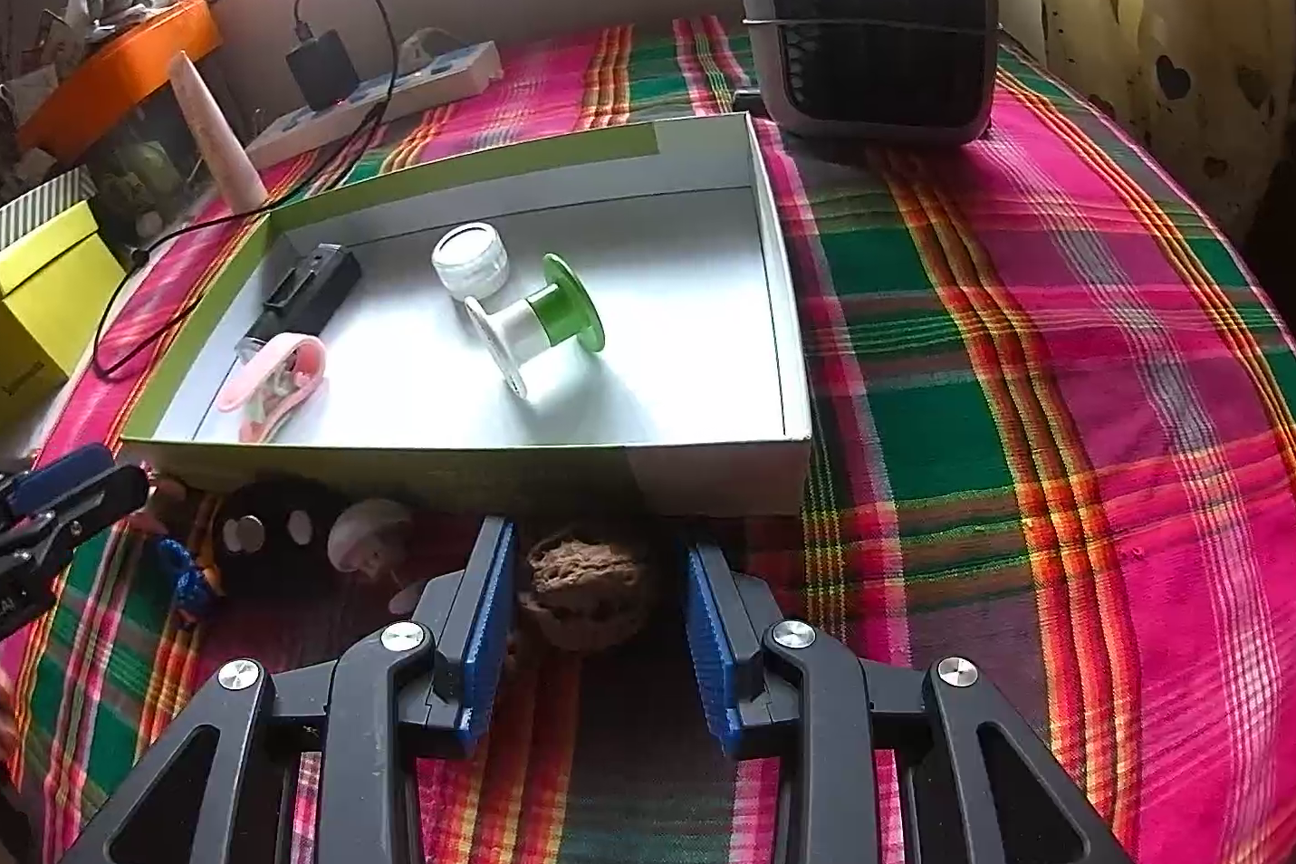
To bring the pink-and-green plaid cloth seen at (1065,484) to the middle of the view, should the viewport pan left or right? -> right
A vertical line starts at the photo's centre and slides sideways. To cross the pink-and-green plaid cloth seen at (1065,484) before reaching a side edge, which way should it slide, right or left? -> right
